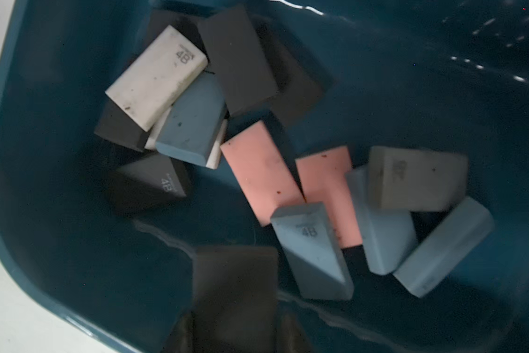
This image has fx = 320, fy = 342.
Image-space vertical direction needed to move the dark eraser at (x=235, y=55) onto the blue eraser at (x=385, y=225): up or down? Down
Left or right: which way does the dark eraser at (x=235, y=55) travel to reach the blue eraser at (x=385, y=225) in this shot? Right
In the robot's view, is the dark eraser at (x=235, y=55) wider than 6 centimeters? No
